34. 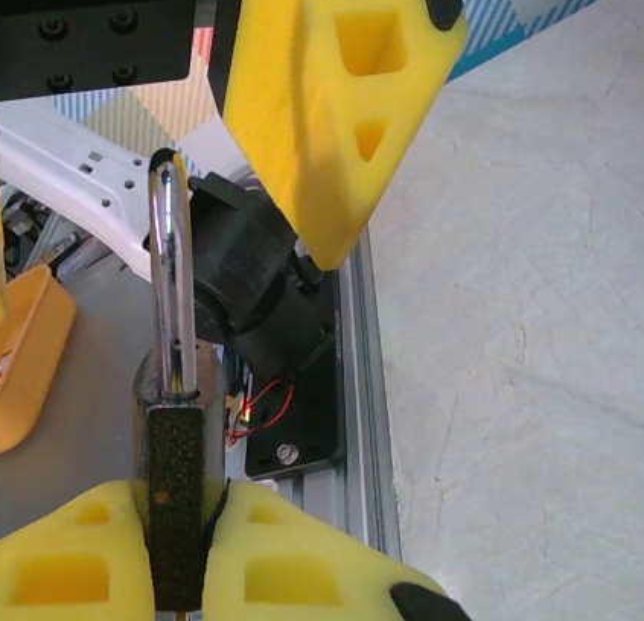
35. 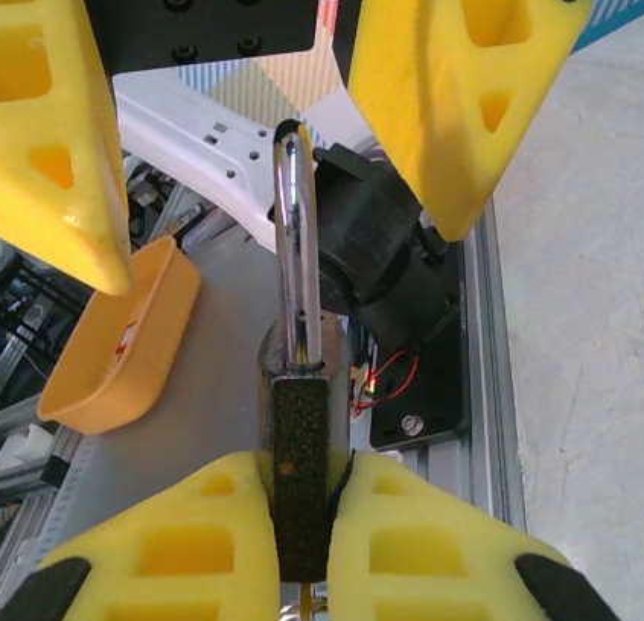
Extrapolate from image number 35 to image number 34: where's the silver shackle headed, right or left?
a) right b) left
b
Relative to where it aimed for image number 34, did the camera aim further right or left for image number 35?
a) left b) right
a
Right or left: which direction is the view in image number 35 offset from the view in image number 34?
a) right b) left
b
